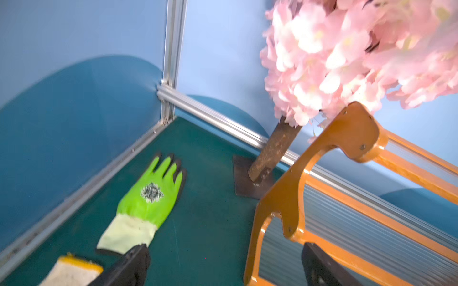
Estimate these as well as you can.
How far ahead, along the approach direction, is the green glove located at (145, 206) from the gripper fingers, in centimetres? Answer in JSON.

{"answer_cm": 16.7}

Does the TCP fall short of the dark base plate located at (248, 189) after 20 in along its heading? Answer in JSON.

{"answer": false}

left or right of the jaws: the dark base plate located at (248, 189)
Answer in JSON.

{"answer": "right"}

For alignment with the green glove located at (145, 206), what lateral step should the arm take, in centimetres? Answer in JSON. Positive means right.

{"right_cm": -15.5}

